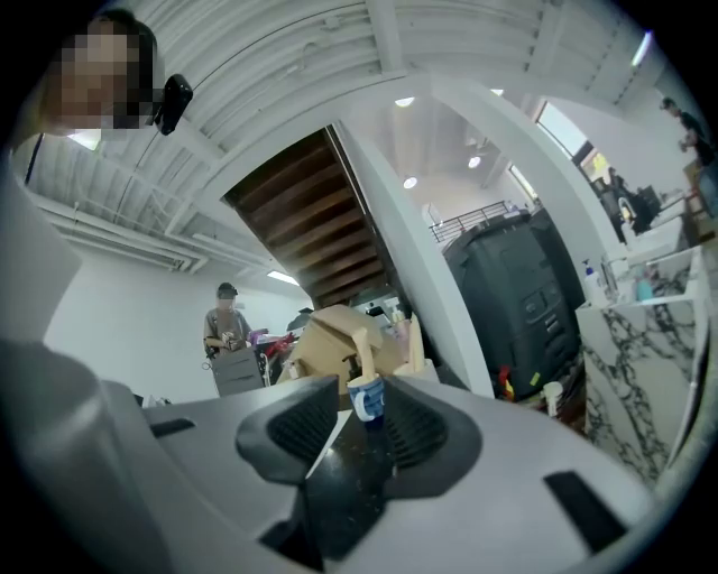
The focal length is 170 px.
**Question:** From where the camera stands, is the point at 497,272 or the blue cup at 367,398 closer?
**Answer:** The blue cup at 367,398

**Question:** From where the camera stands, is the point at 480,255 or the point at 353,238 closer?
**Answer:** The point at 480,255

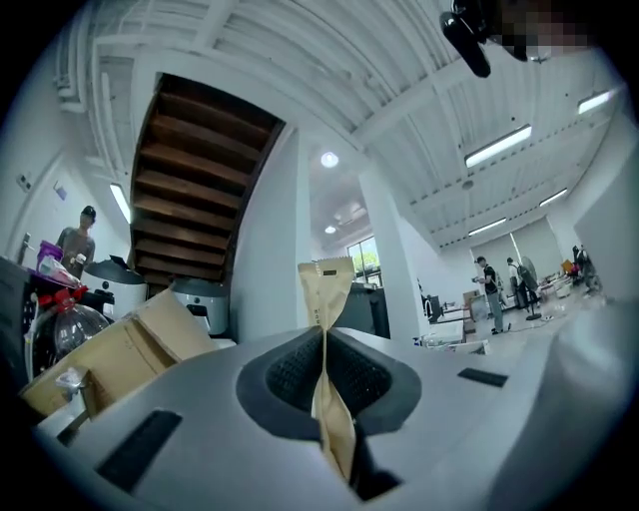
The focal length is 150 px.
**Question:** From where the camera stands, is the toothbrush at 326,294 or the point at 354,138 closer?
**Answer:** The toothbrush at 326,294

**Question:** From where the camera stands, is the point at 204,286 or the point at 297,314 closer?
**Answer:** The point at 297,314

